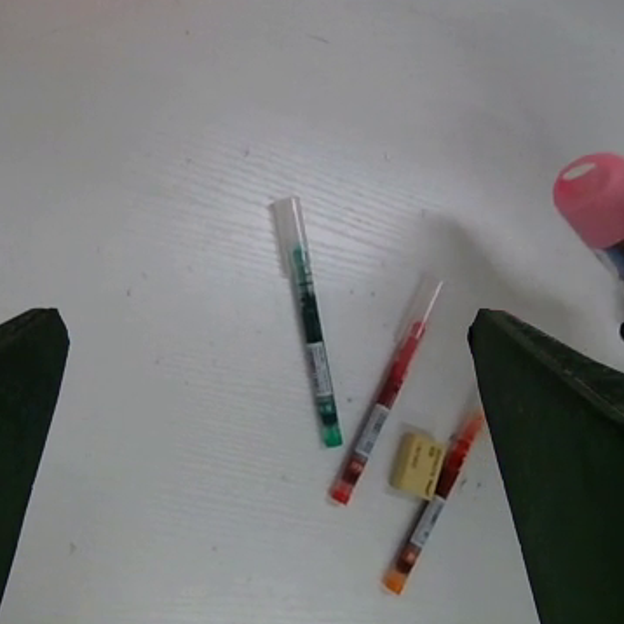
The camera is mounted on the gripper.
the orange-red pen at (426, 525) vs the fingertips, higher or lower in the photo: lower
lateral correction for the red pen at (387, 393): right
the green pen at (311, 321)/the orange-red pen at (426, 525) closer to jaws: green pen
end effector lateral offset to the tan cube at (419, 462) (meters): right by 0.08
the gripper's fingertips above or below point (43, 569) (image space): above
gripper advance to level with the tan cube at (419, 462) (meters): 0.07
